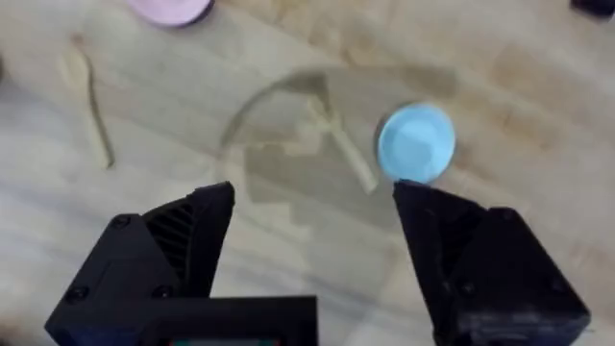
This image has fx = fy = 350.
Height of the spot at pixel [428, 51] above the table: 0.0 cm
